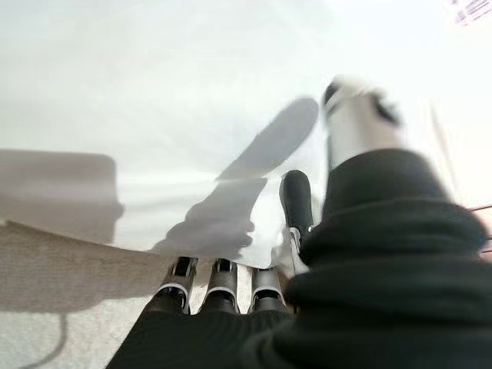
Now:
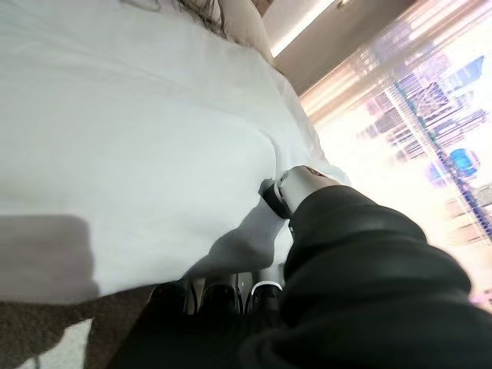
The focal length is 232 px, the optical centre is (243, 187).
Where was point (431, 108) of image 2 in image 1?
out of view
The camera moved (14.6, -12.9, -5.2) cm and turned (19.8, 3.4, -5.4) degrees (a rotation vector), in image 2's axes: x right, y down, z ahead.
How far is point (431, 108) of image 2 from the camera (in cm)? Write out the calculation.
Match in image 1: out of view, so can't triangulate
Depth by eye ≈ 184.6 cm
